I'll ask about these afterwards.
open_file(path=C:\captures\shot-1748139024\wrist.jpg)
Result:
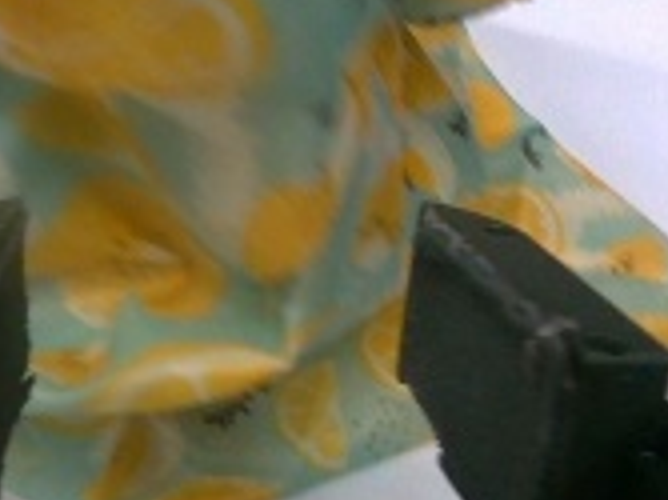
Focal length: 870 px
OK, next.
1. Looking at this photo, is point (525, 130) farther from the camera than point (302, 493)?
yes
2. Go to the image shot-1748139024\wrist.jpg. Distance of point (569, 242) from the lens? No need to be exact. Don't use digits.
eleven inches
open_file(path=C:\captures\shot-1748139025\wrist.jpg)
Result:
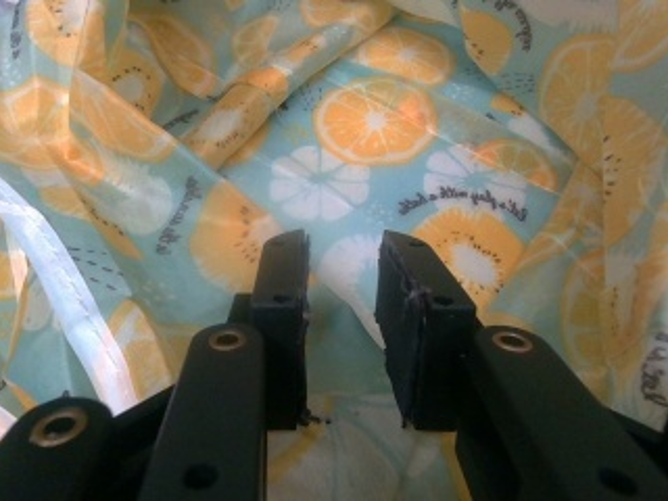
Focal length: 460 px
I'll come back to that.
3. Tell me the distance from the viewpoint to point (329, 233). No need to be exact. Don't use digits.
seven inches
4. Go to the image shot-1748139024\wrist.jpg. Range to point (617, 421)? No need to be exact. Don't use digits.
three inches
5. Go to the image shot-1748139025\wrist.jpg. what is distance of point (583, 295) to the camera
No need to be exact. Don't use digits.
six inches
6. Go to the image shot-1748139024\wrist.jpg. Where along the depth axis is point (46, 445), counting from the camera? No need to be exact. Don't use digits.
eight inches
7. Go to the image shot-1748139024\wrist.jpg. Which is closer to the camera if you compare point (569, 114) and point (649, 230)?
point (649, 230)
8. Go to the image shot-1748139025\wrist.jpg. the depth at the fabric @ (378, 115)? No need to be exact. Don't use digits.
eight inches
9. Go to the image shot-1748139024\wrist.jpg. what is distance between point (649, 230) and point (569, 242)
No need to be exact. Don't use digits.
one inch
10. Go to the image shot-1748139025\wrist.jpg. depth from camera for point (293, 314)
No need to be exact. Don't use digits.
three inches
